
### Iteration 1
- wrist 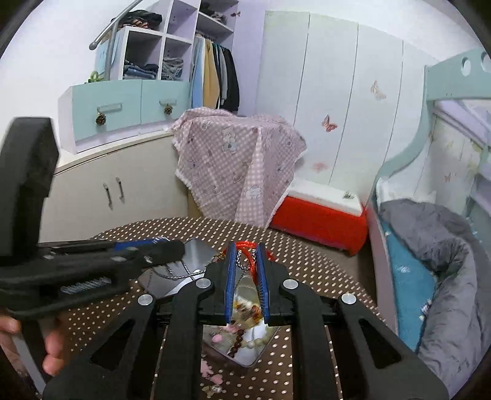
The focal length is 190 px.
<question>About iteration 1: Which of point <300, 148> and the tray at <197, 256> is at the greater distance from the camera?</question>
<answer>Point <300, 148></answer>
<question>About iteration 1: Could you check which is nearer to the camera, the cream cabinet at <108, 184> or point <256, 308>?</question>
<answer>Point <256, 308></answer>

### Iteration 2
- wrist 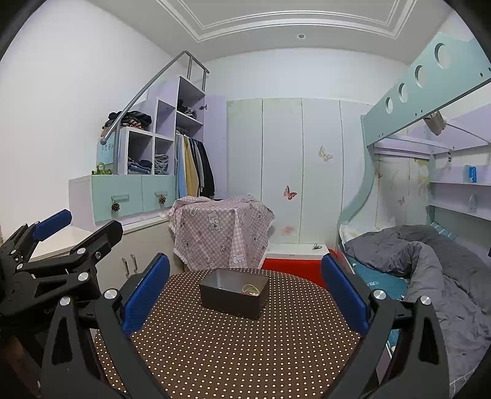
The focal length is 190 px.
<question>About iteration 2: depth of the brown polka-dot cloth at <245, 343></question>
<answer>About 0.275 m</answer>
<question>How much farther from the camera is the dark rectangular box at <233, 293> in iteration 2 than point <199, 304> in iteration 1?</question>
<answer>0.286 m</answer>
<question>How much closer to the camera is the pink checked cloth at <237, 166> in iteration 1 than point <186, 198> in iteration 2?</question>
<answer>0.451 m</answer>
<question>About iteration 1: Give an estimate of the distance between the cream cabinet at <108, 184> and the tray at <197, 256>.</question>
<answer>About 0.669 m</answer>
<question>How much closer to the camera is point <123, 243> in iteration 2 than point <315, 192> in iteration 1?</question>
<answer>0.484 m</answer>
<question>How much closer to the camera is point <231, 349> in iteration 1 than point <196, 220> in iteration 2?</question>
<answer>1.055 m</answer>
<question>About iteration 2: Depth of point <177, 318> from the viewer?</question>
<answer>About 0.337 m</answer>
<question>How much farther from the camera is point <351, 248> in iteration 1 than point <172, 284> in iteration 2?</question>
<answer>0.717 m</answer>
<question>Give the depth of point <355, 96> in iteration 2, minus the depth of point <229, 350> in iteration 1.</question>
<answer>1.297 m</answer>
